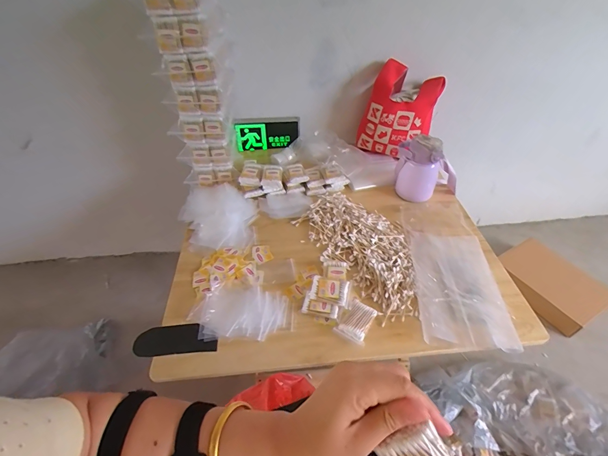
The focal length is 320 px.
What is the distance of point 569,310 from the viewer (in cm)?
112.6

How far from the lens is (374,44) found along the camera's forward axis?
0.97 meters

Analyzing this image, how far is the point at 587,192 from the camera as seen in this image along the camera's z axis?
1425mm

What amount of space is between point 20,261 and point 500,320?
1801mm

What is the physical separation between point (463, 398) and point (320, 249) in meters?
0.60

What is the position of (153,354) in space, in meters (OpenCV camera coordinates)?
(-0.289, 0.244, 0.608)

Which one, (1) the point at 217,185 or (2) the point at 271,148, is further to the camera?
(2) the point at 271,148

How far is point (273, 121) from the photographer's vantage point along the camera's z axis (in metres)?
1.02

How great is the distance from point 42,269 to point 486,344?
5.515 feet

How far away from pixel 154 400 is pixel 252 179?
0.64m

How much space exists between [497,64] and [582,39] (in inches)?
9.77

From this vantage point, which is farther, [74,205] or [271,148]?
[74,205]

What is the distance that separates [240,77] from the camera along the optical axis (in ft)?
2.92

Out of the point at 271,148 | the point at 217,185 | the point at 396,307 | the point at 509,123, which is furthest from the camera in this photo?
the point at 509,123

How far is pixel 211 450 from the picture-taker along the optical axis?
27.2 centimetres

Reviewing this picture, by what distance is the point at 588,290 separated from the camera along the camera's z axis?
3.969ft

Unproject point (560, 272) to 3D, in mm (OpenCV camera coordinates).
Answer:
(1024, 179, 1263)

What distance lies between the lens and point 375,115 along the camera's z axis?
94.1cm

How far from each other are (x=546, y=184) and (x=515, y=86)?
0.50m

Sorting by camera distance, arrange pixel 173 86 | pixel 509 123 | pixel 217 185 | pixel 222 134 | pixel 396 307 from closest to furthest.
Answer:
pixel 396 307 < pixel 173 86 < pixel 222 134 < pixel 217 185 < pixel 509 123

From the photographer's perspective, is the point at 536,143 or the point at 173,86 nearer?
the point at 173,86

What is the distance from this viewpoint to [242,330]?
0.62 m

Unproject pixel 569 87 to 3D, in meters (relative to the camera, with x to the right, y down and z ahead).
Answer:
(0.939, -0.498, 1.118)
